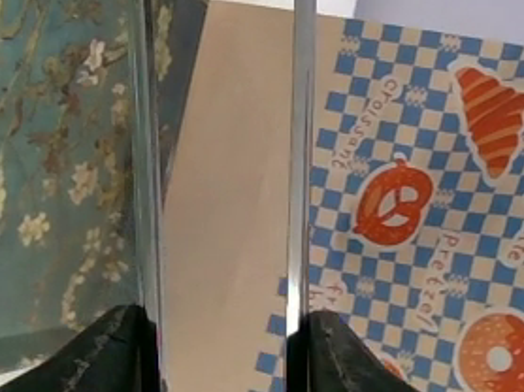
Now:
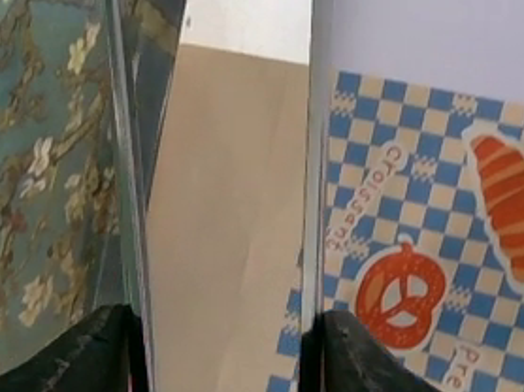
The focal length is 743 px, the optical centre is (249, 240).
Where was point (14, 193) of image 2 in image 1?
[72, 77]
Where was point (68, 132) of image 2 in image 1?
[118, 44]
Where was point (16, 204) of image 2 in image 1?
[73, 87]
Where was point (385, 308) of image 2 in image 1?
[381, 213]
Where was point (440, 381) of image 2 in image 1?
[425, 267]
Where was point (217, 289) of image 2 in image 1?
[236, 203]
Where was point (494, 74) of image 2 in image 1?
hidden
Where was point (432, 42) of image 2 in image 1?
hidden
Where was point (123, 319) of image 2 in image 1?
on the gripper
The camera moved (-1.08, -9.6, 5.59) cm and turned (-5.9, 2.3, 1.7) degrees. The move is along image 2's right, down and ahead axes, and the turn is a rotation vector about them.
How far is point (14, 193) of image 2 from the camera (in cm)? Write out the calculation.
Same point in image 1: (72, 77)
Lens distortion: small
Without the rotation = (72, 77) rotated by (5.9, -2.3, -1.7) degrees = (28, -2)
Parallax in y = -2 - 193 = -195 px
Pixels from centre = -2 - 240 = -242 px
Depth = (focal length * move down - pixels from centre * move ahead) / parallax = (743 * (-9.6) - (-242) * 5.59) / (-195) = (-7132.8 - (-1352.78)) / (-195) = -5780.02 / (-195) = 29.6 cm
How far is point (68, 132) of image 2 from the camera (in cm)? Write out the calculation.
Same point in image 1: (118, 44)
Lens distortion: small
Without the rotation = (118, 44) rotated by (5.9, -2.3, -1.7) degrees = (75, -38)
Parallax in y = -38 - 132 = -170 px
Pixels from centre = -38 - 240 = -278 px
Depth = (focal length * move down - pixels from centre * move ahead) / parallax = (743 * (-9.6) - (-278) * 5.59) / (-170) = (-7132.8 - (-1554.02)) / (-170) = -5578.78 / (-170) = 32.8 cm
